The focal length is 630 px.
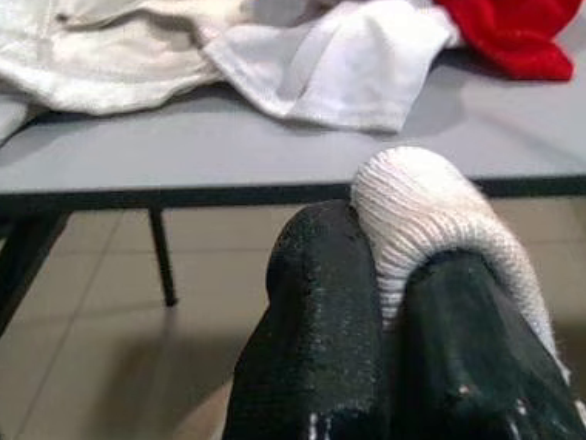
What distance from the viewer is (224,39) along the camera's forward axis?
1.401 feet

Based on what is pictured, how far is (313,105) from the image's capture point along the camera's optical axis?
0.383 m

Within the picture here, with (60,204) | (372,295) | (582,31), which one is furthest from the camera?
(582,31)

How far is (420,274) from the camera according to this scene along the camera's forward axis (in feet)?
0.236

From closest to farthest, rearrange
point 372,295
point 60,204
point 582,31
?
point 372,295
point 60,204
point 582,31

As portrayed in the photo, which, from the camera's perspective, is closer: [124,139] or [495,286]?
[495,286]

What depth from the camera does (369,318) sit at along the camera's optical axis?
0.215 ft

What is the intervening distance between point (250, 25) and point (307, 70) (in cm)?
7.1

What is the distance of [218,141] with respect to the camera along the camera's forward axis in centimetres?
38.0

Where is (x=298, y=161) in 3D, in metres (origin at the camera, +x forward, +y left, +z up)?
(0.357, -0.004, 0.033)

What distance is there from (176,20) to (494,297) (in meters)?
0.451

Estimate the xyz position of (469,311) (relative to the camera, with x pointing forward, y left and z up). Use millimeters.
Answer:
(65, -18, -9)

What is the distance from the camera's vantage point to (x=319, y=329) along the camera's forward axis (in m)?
0.063

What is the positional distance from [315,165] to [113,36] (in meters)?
0.208

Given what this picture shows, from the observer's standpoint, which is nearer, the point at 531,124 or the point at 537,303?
the point at 537,303

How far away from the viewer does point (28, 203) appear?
0.353m

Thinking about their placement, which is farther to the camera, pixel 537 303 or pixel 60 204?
pixel 60 204

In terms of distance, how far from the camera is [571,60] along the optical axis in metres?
0.419

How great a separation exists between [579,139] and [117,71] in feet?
0.980

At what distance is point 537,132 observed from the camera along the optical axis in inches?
14.33

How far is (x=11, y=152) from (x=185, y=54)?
136 mm

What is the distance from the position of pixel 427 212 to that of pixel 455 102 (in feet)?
1.133

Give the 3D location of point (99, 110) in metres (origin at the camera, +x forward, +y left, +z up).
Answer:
(0.402, 0.121, 0.069)
